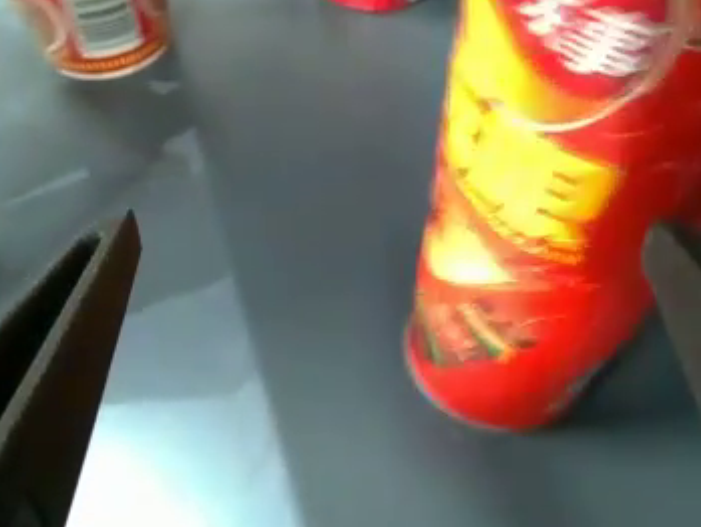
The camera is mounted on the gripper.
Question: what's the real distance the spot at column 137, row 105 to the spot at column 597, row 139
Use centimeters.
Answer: ~26.3 cm

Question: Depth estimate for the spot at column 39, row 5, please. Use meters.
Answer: ~0.285 m

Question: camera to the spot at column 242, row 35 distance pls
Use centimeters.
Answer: ~34.8 cm

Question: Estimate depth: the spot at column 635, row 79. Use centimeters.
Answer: ~10.0 cm

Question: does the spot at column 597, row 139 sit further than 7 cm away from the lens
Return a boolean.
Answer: true

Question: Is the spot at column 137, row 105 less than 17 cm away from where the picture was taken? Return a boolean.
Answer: false

